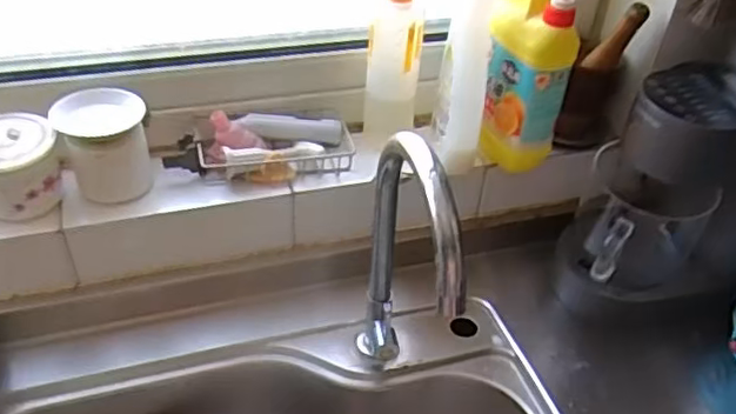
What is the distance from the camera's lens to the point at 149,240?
1285 millimetres

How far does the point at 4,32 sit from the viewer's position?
934mm

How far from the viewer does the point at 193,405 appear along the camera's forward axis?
856 millimetres

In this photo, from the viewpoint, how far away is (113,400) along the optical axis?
0.804 m

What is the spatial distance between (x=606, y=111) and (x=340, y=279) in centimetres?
42.3

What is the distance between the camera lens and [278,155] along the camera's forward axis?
0.821 metres

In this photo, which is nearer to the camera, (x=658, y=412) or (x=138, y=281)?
(x=138, y=281)

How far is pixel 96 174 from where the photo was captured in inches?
30.23

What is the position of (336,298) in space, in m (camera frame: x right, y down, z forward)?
(-0.044, 0.134, 0.995)

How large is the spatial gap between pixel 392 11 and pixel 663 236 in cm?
44.6

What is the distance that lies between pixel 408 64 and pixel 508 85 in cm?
11.7

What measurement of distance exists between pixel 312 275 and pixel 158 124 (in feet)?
0.972

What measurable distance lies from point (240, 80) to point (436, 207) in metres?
0.431

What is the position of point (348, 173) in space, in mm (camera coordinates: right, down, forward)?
(-22, -36, 849)

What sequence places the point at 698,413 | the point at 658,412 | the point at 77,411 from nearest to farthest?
the point at 77,411 < the point at 698,413 < the point at 658,412

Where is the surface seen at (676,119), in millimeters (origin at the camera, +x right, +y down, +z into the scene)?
(314, -86, 718)

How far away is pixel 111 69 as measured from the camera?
0.830 m

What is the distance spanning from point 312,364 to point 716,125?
51.9 cm

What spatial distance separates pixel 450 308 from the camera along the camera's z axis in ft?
1.758

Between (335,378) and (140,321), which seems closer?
(335,378)

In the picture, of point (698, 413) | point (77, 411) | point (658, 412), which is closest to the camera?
point (77, 411)

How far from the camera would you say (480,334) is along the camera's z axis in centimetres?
84.3
